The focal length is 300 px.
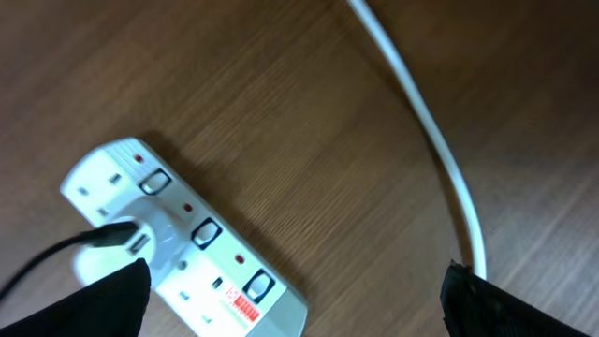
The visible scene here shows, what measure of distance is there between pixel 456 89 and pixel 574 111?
10.1 centimetres

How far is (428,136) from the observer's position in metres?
0.26

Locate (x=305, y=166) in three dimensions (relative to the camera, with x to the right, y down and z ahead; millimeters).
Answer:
(8, -1, 254)

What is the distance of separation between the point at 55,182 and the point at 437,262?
0.33 metres

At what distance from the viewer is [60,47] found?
0.898 feet

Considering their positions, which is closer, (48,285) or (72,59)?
(48,285)

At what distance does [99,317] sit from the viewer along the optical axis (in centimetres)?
7.2

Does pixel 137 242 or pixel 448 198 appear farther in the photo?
pixel 448 198

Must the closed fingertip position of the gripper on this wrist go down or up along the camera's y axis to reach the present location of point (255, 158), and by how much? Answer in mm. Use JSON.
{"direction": "up", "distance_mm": 42}

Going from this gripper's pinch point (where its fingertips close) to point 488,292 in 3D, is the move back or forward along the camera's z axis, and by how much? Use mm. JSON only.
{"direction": "back", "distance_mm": 21}

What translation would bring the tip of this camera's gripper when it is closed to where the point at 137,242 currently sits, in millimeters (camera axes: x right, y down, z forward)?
(-99, 12, 94)

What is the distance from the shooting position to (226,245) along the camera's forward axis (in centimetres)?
22.6

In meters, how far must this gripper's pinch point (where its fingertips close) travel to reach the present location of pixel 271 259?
0.16

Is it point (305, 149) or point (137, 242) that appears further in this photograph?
point (305, 149)

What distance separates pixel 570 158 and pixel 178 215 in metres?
0.32

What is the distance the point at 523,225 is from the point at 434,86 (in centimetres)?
13.5

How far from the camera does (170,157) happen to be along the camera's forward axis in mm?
257

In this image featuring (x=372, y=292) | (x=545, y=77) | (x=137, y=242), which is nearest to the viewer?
(x=137, y=242)

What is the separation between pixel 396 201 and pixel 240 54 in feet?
0.61

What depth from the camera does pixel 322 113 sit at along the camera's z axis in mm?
260

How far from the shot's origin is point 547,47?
265 millimetres

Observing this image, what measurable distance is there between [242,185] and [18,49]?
24.3cm

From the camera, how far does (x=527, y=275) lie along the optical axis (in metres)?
0.24

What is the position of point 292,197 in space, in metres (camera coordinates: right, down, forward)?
(-0.003, 0.025, 0.251)

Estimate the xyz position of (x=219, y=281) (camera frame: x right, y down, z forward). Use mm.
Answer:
(-55, 81, 217)

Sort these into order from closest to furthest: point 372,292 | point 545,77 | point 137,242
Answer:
point 137,242
point 372,292
point 545,77

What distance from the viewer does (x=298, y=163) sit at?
0.836 feet
